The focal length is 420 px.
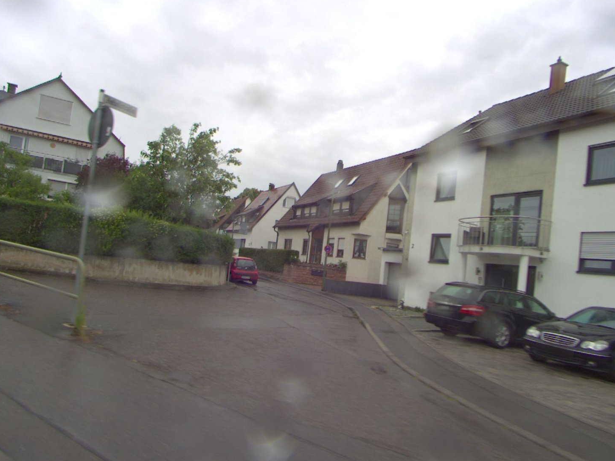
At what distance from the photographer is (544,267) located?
14.7m

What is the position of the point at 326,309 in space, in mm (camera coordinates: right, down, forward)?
(761, 3133, 17185)

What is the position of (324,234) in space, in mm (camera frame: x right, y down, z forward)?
(1324, 316, 33204)

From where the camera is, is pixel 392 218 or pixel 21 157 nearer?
pixel 21 157

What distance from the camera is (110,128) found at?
583 cm

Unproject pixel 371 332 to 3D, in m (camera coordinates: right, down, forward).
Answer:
(1.73, 2.70, 11.42)

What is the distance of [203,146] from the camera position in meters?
18.8

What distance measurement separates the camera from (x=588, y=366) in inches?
308

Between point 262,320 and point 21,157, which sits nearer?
point 262,320

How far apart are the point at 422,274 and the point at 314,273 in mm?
10967

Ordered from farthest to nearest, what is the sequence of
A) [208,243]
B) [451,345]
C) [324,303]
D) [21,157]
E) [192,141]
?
[21,157] → [324,303] → [192,141] → [208,243] → [451,345]

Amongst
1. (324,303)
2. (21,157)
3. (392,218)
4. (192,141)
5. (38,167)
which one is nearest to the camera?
(192,141)

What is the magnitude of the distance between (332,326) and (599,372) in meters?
6.22

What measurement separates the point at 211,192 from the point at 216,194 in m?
0.81

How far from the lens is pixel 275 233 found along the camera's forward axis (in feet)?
159

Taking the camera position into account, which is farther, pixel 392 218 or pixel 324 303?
pixel 392 218

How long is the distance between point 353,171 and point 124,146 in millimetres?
18959

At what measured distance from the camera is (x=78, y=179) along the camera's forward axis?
2414 cm

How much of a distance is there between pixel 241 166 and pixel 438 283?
10151 mm

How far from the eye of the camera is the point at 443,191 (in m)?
19.7

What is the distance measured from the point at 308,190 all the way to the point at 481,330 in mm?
33704

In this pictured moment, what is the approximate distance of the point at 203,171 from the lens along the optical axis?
60.5ft

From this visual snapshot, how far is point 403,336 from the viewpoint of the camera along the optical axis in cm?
1106
